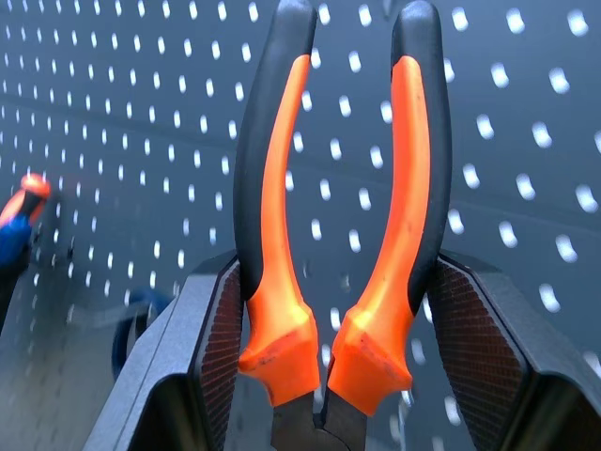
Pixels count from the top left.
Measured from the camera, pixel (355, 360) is 3.3 inches away.
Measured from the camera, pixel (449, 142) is 3.4 inches away.
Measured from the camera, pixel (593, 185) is 5.6 inches away.
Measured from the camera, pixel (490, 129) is 6.2 inches away.
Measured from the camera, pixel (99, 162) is 9.5 inches away.
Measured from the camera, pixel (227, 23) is 8.0 inches away.
